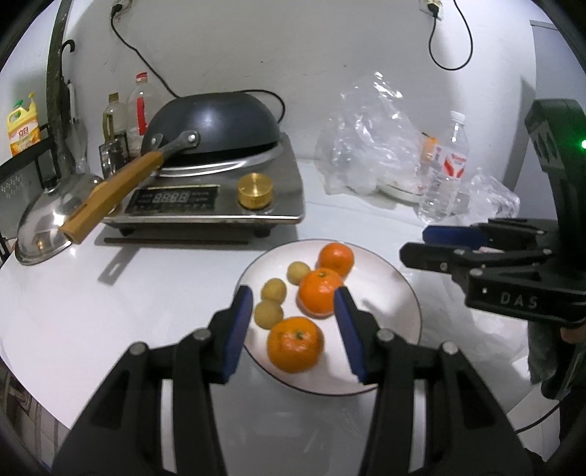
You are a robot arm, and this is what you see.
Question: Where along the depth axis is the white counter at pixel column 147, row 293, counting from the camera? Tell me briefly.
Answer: 21.4 cm from the camera.

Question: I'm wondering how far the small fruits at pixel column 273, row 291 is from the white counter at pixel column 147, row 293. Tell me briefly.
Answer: Around 15.0 cm.

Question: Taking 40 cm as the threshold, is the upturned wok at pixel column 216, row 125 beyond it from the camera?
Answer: No

